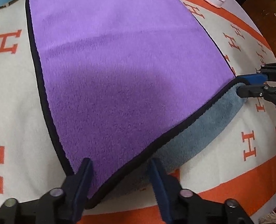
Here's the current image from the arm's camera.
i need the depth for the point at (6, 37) 0.136 m
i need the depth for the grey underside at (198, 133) 0.165 m
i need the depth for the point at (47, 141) 0.122 m
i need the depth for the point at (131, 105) 0.156 m
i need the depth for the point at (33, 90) 0.131 m
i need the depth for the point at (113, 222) 0.117 m
